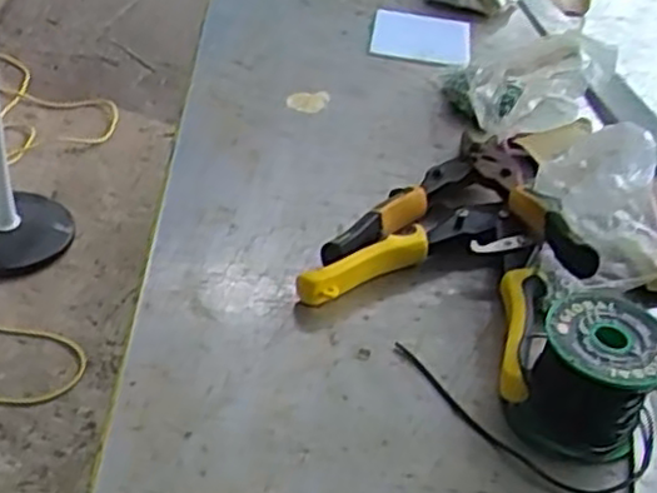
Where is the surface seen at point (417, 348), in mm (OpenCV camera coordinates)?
(56, 64, 550)

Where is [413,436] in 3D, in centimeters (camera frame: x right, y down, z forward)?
(4.8, 10.7, 49.4)

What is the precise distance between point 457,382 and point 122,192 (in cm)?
148.6

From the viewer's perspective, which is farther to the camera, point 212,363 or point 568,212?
point 568,212

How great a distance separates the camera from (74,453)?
1.368 meters

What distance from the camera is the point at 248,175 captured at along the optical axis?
684 mm

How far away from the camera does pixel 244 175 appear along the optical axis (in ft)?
2.243

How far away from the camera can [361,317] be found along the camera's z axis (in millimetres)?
570

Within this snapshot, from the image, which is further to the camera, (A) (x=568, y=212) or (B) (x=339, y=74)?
(B) (x=339, y=74)

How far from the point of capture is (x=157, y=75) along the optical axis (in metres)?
2.366

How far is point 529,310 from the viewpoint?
56.8cm

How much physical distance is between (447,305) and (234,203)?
17.8cm

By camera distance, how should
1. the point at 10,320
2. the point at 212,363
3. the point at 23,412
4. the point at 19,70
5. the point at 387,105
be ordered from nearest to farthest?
the point at 212,363
the point at 387,105
the point at 23,412
the point at 10,320
the point at 19,70

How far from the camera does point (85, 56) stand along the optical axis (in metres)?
2.479

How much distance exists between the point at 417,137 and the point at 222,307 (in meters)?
0.280

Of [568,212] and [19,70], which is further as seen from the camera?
[19,70]

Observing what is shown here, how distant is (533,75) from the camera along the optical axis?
2.551 feet

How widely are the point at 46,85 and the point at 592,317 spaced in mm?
2051

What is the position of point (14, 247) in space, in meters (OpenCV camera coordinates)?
(-0.655, 0.001, 1.784)

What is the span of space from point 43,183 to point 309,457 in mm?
1609

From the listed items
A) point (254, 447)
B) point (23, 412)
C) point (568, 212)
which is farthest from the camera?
point (23, 412)

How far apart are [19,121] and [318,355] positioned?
1792 millimetres

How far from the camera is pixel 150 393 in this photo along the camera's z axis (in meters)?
0.502
